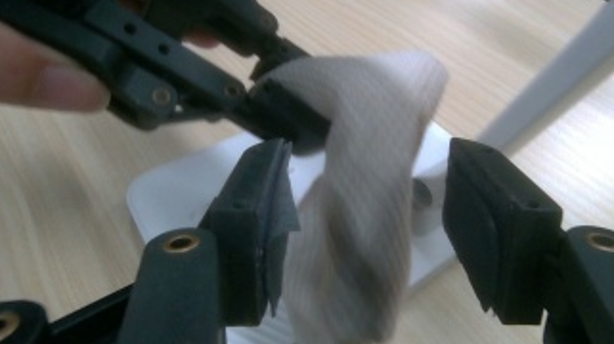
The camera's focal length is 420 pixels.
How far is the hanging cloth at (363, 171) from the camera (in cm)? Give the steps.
Real size ≈ 8.4 cm
Opposite edges: (357, 58), (374, 340)
Apparent size = sqrt((374 - 357)^2 + (340 - 58)^2) = 283 px
Distance from the camera = focal length * real size / apparent size = 420 * 8.4 / 283 = 12.5 cm
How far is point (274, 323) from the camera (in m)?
0.157
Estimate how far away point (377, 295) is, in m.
0.111
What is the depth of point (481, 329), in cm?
18.6
